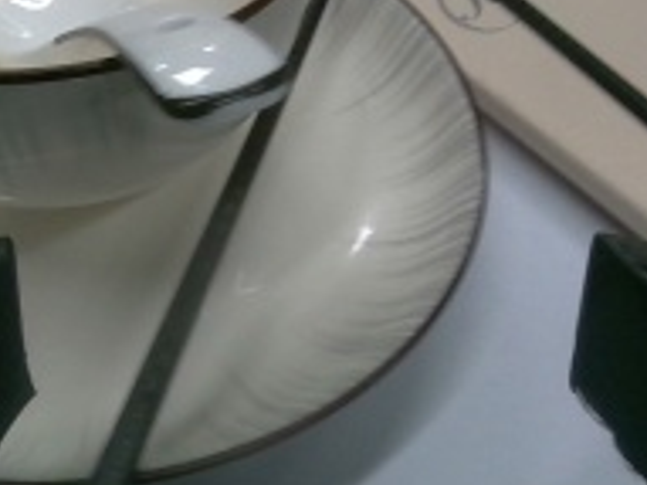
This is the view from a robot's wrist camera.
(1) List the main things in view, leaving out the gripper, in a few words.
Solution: Plate, bowl, spoon, dark thin sticks, beige flat object
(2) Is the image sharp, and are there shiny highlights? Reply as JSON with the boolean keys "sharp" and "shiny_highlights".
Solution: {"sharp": false, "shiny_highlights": true}
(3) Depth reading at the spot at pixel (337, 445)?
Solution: Looks like 159 millimetres.
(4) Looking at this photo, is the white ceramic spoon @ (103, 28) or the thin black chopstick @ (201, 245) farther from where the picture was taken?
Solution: Farther: the thin black chopstick
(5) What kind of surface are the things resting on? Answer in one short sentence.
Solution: They are resting on a plain, pale bluish-white surface.
